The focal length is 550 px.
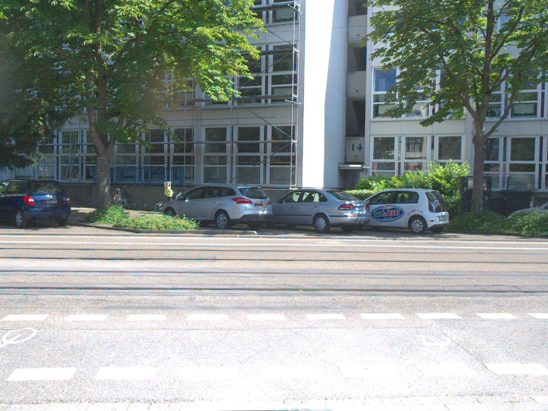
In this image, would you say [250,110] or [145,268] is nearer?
[145,268]

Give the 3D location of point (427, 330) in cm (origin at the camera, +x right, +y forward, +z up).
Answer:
(170, 618, -132)

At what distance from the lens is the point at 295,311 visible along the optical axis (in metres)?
6.78

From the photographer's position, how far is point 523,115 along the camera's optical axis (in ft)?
102

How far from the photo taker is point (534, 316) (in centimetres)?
680

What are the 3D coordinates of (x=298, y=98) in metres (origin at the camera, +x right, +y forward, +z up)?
(1.17, 26.26, 4.83)

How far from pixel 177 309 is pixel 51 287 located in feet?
7.15

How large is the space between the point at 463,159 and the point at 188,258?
22854 mm

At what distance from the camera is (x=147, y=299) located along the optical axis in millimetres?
7390

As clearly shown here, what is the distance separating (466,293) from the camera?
812 cm

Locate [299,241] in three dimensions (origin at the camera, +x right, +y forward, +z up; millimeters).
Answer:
(700, 15010, -933)

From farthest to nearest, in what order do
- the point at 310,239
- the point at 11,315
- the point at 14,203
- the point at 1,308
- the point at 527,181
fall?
1. the point at 527,181
2. the point at 14,203
3. the point at 310,239
4. the point at 1,308
5. the point at 11,315

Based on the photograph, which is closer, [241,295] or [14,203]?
[241,295]

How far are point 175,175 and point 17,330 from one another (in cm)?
2145

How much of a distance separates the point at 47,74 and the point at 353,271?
50.1ft

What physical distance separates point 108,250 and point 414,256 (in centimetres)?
672

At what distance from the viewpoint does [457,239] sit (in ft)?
55.9

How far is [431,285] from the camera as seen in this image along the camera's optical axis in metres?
8.56

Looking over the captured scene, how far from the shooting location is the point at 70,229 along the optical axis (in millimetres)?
17382

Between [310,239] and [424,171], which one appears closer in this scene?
[310,239]

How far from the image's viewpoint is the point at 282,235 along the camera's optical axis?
16743 millimetres

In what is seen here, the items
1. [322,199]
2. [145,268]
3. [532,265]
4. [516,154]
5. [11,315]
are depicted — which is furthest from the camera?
[516,154]

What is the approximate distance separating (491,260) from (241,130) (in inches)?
823
